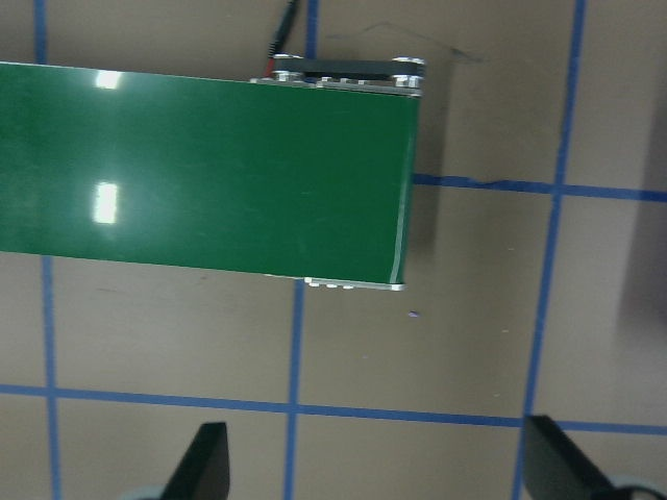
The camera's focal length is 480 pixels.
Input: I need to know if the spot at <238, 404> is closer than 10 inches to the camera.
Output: nope
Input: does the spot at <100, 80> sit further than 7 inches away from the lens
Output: yep
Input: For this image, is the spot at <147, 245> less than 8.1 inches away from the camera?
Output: nope
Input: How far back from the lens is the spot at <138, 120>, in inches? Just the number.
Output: 14.8
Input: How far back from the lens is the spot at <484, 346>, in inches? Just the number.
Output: 19.0
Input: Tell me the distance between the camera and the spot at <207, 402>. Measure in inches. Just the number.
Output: 19.3
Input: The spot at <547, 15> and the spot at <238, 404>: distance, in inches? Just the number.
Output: 18.6
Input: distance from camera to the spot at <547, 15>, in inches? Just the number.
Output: 16.8
